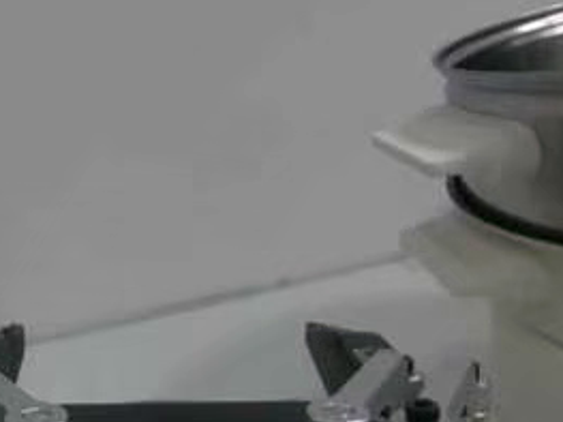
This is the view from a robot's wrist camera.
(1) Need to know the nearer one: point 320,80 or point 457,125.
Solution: Point 457,125
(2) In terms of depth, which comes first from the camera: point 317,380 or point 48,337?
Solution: Point 317,380
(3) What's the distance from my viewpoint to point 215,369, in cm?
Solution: 57.5 cm
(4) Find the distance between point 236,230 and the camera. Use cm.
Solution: 68.9 cm
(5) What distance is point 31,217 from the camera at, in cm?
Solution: 64.9 cm
